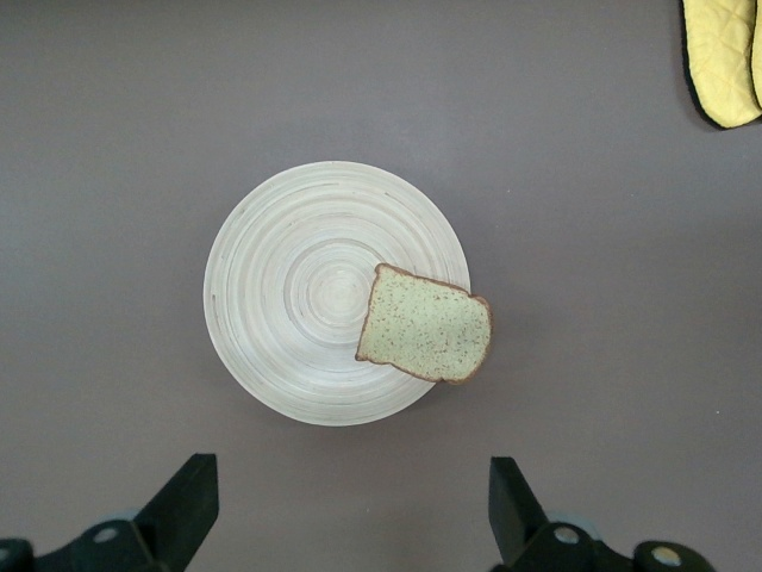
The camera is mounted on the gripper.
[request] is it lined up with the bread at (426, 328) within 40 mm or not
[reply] no
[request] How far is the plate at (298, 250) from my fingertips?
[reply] about 395 mm
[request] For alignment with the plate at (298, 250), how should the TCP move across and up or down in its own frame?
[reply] left 90 mm, then up 76 mm
